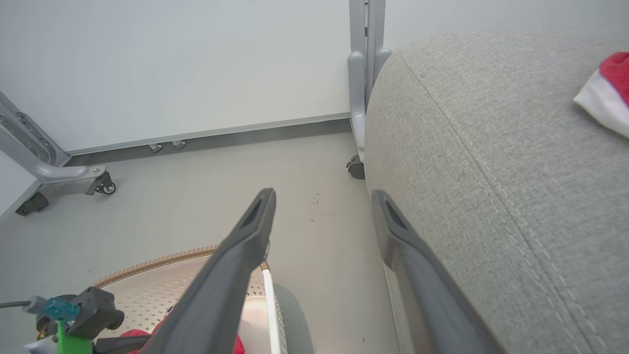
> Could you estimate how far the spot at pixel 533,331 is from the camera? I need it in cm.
10.7 centimeters.
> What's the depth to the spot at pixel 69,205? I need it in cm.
70.0 centimeters.
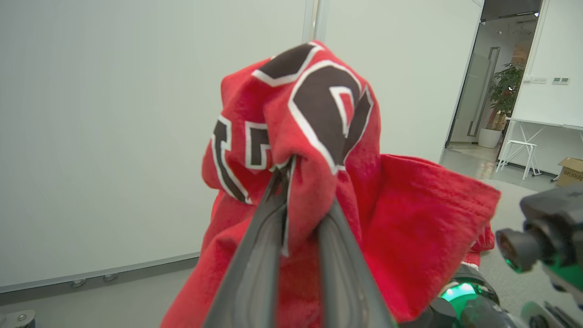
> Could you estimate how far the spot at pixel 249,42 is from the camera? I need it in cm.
65.7 centimeters.
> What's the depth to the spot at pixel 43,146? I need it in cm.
50.3 centimeters.
